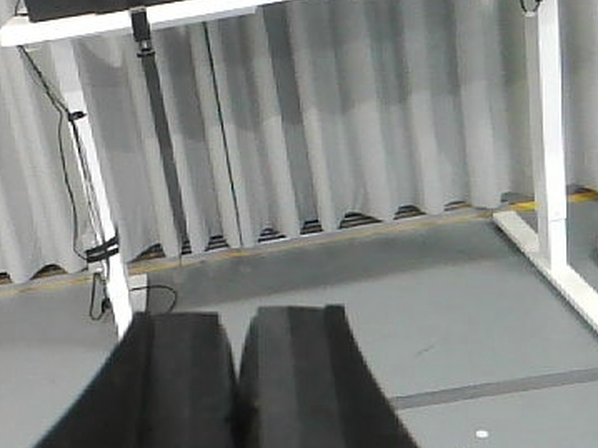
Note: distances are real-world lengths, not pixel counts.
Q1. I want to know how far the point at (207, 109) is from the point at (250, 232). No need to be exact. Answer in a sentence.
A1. The vector from the point at (207, 109) to the point at (250, 232) has a length of 39 cm.

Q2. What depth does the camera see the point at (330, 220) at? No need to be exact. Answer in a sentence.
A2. The distance between the camera and the point at (330, 220) comes out to 239 cm.

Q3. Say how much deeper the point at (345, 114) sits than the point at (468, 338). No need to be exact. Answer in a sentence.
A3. With the point at (468, 338) set to zero depth, the point at (345, 114) sits at 46 cm.

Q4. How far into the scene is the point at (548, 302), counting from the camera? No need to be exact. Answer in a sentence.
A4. The camera is separated from the point at (548, 302) by 196 cm.

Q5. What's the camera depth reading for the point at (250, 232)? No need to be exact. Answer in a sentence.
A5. In camera coordinates, the point at (250, 232) has a depth of 237 cm.

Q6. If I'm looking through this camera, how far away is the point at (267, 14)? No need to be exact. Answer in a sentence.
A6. The camera is separated from the point at (267, 14) by 215 cm.

